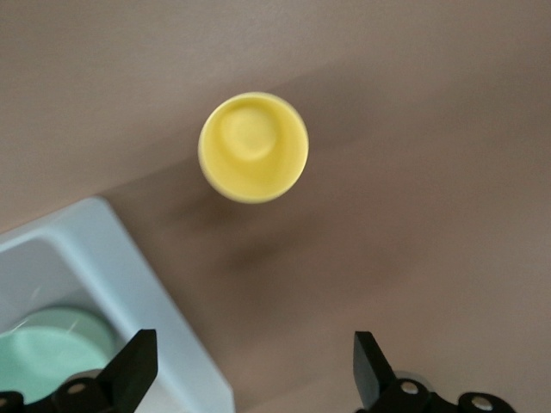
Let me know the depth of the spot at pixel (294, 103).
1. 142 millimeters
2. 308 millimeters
2.

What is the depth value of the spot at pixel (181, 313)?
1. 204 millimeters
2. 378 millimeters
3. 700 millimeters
2.

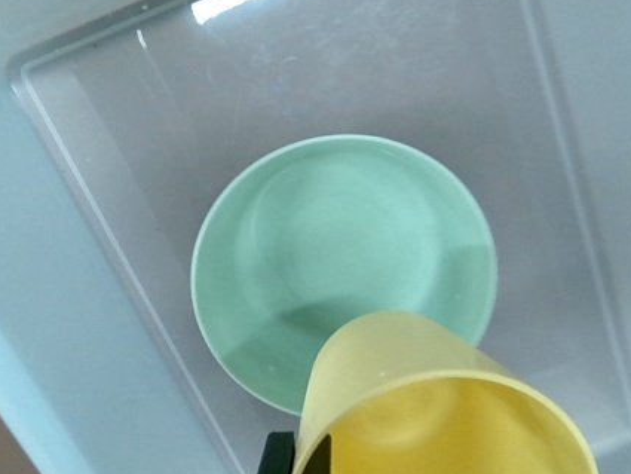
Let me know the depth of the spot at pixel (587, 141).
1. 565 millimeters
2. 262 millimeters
2.

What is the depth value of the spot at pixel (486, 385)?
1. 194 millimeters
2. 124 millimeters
1.

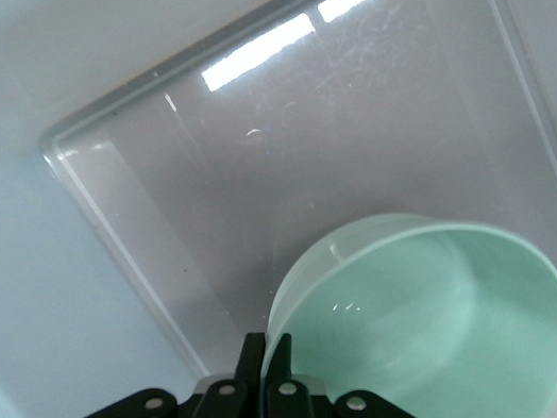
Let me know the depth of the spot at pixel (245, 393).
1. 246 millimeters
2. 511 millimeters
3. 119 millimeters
3.

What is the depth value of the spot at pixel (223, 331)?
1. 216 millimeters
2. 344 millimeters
1.

